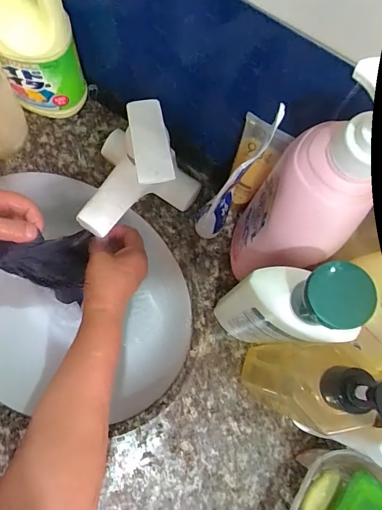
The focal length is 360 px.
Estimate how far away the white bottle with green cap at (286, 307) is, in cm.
31.0
